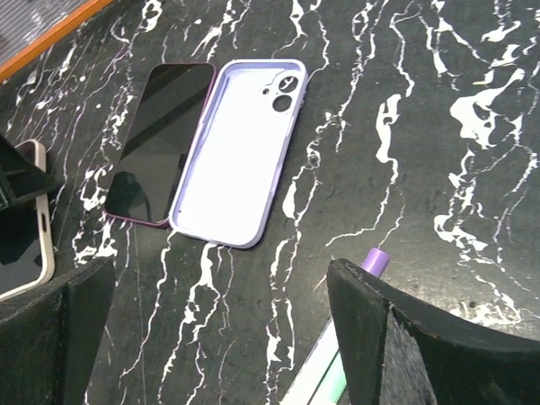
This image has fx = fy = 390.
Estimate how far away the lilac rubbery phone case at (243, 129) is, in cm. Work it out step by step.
Actual span ≈ 15.2 cm
Endpoints: (210, 240), (265, 59)
Apparent span = √((265 − 210)² + (240 − 59)²) = 189 px
Distance = focal length × actual span / apparent span = 390 × 15.2 / 189 = 31.4 cm
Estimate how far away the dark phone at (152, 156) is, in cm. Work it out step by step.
Actual span ≈ 14.5 cm
Endpoints: (132, 220), (183, 64)
Apparent span = √((183 − 132)² + (220 − 64)²) = 164 px
Distance = focal length × actual span / apparent span = 390 × 14.5 / 164 = 34.5 cm
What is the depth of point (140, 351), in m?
0.285
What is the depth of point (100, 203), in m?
0.342
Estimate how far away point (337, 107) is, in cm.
28.6
